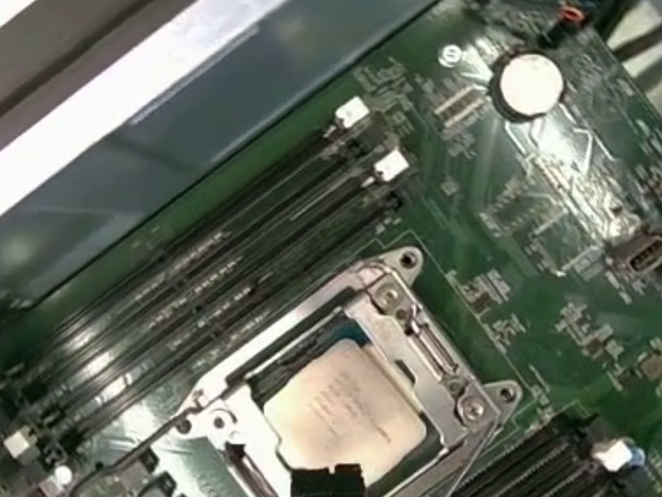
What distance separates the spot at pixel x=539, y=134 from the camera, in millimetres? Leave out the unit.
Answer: 236
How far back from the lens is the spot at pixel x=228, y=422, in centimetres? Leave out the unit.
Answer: 23.0
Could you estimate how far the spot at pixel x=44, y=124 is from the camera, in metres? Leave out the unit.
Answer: 0.083
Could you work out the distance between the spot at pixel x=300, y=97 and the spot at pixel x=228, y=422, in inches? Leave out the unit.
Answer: 4.3
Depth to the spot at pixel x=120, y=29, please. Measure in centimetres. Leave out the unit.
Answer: 8.3
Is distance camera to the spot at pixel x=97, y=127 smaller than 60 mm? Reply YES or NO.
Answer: NO.
